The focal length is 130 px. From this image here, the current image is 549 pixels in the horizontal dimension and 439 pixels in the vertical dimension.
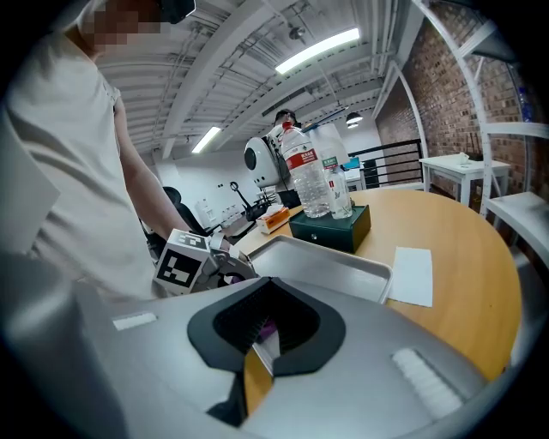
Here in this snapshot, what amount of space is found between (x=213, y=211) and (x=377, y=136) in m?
6.047

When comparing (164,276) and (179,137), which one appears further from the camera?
(179,137)

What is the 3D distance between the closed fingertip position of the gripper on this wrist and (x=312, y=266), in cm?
23.8

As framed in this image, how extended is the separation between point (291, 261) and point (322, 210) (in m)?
0.186

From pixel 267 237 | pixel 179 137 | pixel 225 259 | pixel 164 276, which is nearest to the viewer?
pixel 164 276

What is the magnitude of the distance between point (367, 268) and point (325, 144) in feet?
1.415

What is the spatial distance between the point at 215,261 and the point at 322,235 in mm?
289

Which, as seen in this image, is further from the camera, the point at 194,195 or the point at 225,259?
the point at 194,195

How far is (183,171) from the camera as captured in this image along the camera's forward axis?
321.7cm

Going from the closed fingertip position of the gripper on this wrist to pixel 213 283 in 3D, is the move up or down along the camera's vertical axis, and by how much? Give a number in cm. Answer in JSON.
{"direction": "down", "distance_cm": 6.4}

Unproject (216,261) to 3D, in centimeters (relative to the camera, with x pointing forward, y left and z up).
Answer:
(18.0, 8.3, -7.3)

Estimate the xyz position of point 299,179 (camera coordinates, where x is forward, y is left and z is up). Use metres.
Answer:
(0.387, -0.087, 0.105)

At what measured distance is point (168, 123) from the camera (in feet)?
5.935

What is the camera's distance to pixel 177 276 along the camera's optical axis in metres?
0.146

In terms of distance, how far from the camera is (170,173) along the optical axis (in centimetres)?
293.6

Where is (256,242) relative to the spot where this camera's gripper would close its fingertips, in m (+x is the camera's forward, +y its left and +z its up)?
(0.459, 0.059, -0.075)

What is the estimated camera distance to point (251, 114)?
2.786 meters

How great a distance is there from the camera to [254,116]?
279.5 cm

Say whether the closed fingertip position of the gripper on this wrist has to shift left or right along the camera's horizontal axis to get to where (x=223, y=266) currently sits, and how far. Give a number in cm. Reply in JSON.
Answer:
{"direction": "left", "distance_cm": 7.1}

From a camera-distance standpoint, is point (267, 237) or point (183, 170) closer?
point (267, 237)

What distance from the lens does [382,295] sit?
0.520 ft

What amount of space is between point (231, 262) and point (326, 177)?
30.7 cm

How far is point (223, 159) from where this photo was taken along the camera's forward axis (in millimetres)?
4064

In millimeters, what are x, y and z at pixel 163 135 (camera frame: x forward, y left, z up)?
(2096, 2390, 1717)

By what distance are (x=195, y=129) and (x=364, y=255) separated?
13.226 feet

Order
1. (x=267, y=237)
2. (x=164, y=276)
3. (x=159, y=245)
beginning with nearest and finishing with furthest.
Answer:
(x=164, y=276) → (x=267, y=237) → (x=159, y=245)

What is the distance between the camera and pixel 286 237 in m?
0.436
